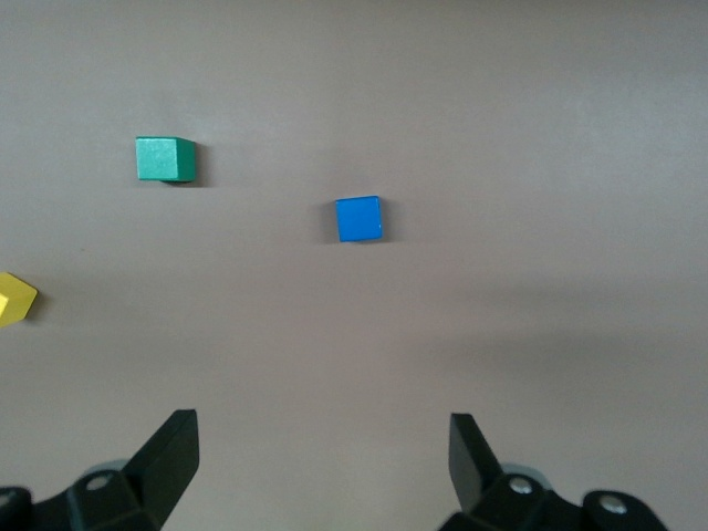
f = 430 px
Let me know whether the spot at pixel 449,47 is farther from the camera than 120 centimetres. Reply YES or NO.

NO

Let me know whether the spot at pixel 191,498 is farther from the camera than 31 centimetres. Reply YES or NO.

YES

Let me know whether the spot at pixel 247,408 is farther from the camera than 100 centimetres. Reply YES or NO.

NO

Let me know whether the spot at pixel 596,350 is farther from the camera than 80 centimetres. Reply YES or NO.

NO

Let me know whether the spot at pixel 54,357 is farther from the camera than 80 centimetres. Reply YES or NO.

NO

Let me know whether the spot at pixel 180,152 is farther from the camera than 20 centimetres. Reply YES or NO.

YES

